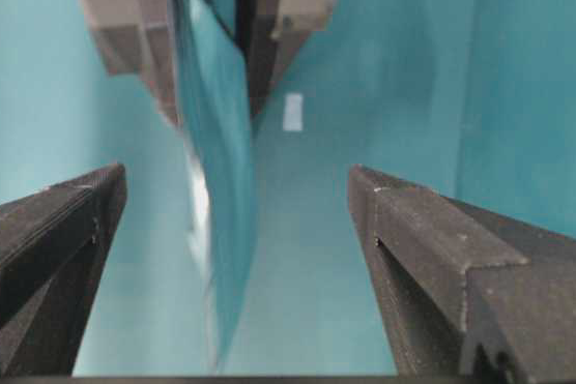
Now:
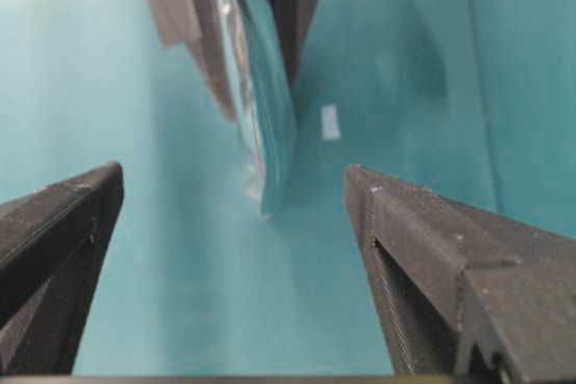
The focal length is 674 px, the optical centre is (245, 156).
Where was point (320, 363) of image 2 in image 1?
[248, 346]
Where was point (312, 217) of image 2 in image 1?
[257, 207]
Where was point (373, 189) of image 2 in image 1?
on the gripper
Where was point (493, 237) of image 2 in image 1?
on the gripper
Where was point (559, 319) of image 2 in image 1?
on the gripper
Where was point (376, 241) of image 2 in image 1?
on the gripper
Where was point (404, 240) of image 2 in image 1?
on the gripper
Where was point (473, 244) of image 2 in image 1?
on the gripper
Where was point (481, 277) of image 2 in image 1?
on the gripper
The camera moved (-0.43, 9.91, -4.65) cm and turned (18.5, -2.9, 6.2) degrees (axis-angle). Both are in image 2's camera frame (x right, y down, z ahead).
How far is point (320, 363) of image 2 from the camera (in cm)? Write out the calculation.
Match in image 1: (248, 346)
Lens distortion: small
Without the rotation = (248, 346) rotated by (-18.5, 2.9, -6.2) degrees = (323, 611)
Shift in y = 611 − 363 = 248 px
Pixels from centre = 611 − 156 = 455 px
Depth = (focal length × move down − pixels from centre × move ahead) ÷ shift = (674 × 9.91 − 455 × (-4.65)) ÷ 248 = (6679.34 − (-2115.75)) ÷ 248 = 8795.09 ÷ 248 = 35.5 cm
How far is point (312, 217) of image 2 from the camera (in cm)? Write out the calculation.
Match in image 1: (257, 207)
Lens distortion: small
Without the rotation = (257, 207) rotated by (-18.5, 2.9, -6.2) degrees = (312, 436)
Shift in y = 436 − 217 = 219 px
Pixels from centre = 436 − 156 = 280 px
Depth = (focal length × move down − pixels from centre × move ahead) ÷ shift = (674 × 9.91 − 280 × (-4.65)) ÷ 219 = (6679.34 − (-1302)) ÷ 219 = 7981.34 ÷ 219 = 36.4 cm
